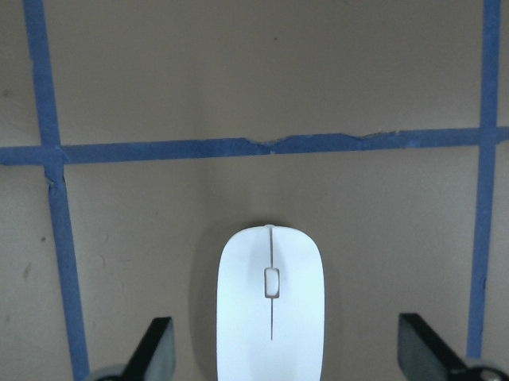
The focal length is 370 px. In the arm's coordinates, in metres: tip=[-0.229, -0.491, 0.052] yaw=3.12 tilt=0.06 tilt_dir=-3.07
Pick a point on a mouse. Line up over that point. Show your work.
Mouse: at (271, 289)
Where the gripper would land: (274, 293)
Error right in the picture ≈ -0.001 m
Error up in the picture ≈ 0.003 m
Picture right, in the arm's axes = (cos(yaw), sin(yaw)) = (cos(3.12), sin(3.12)) = (-1.000, 0.022)
Picture up, in the arm's axes = (-sin(yaw), cos(yaw)) = (-0.022, -1.000)
Move = error right × picture right + error up × picture up = -0.001 × (-1.000, 0.022) + 0.003 × (-0.022, -1.000) = (0.001, -0.003) m
Target = tip + move = (-0.229, -0.491) + (0.001, -0.003) = (-0.228, -0.494) m
Distance to move = √(0.001² + (-0.003)²) = 0.003 m
Lined up before moving (within 0.02 m)? 0.003 < 0.02, so yes
